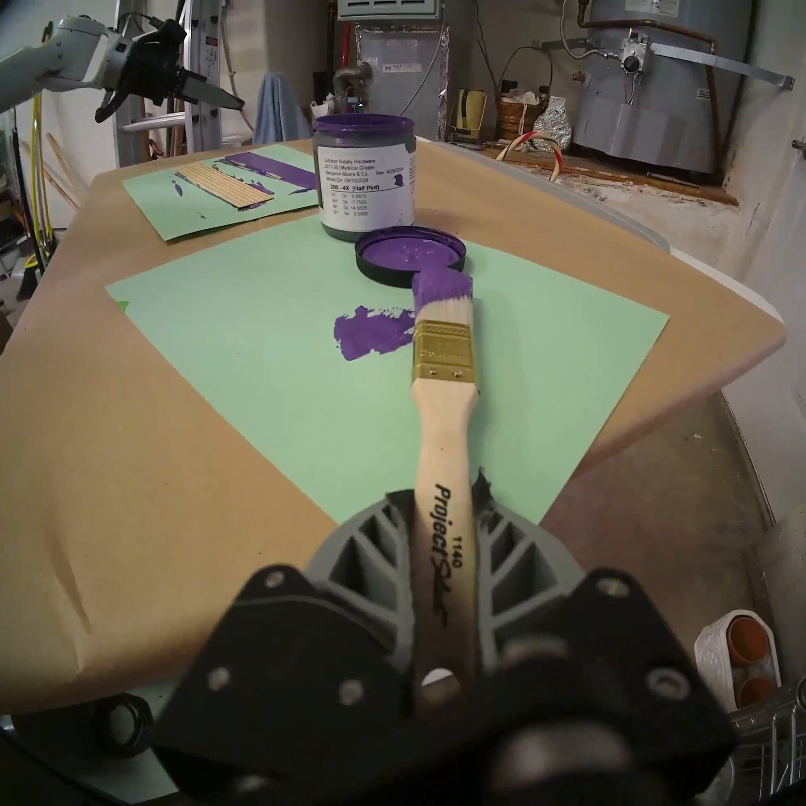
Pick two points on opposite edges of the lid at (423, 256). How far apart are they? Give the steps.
True size ≈ 7.1 cm
Opposite edges: (356, 258), (465, 255)
Size in the image = √((465 - 356)² + (258 - 255)²) = 109 px
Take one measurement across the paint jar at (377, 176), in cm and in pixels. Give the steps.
True size ≈ 6.7 cm
Opposite edges: (317, 178), (414, 175)
Size in the image = √((414 - 317)² + (178 - 175)²) = 97 px
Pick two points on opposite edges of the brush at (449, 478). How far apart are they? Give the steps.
True size ≈ 1.6 cm
Opposite edges: (416, 478), (469, 479)
Size in the image = √((469 - 416)² + (479 - 478)²) = 53 px
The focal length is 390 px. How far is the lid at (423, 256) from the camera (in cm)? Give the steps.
Distance from the camera = focal length × true size / size in the image = 390 × 7.1 / 109 = 25.4 cm
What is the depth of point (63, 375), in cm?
16.1
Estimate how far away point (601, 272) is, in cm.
27.1
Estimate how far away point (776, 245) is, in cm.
108.2
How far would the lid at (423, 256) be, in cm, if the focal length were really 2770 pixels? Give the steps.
Distance from the camera = focal length × true size / size in the image = 2770 × 7.1 / 109 = 180.4 cm
